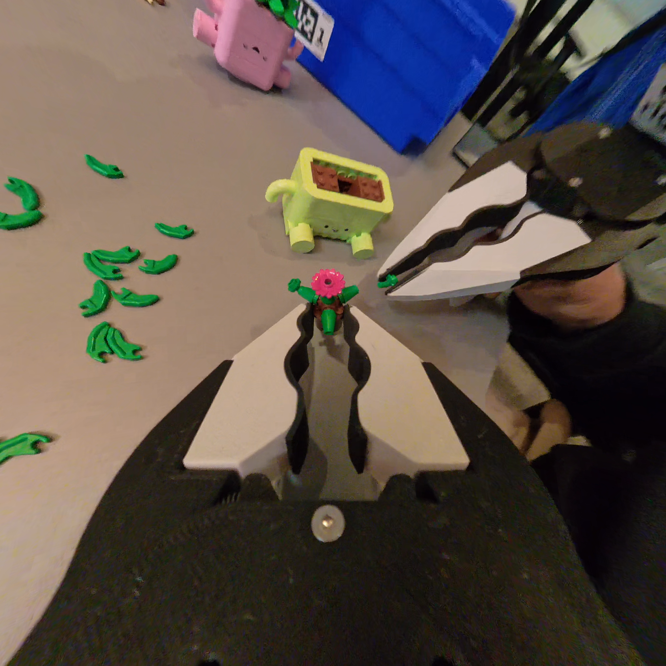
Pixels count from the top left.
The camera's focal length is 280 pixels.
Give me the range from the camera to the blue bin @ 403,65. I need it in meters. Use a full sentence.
Seen from the camera, the blue bin @ 403,65 lies at a depth of 0.239 m.

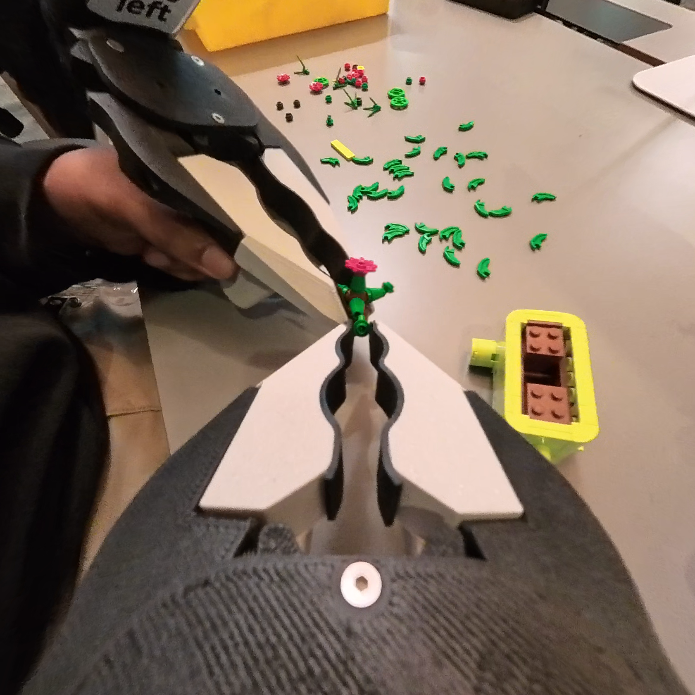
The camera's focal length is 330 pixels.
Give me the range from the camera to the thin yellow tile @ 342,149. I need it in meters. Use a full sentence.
Seen from the camera, the thin yellow tile @ 342,149 lies at a depth of 0.314 m.

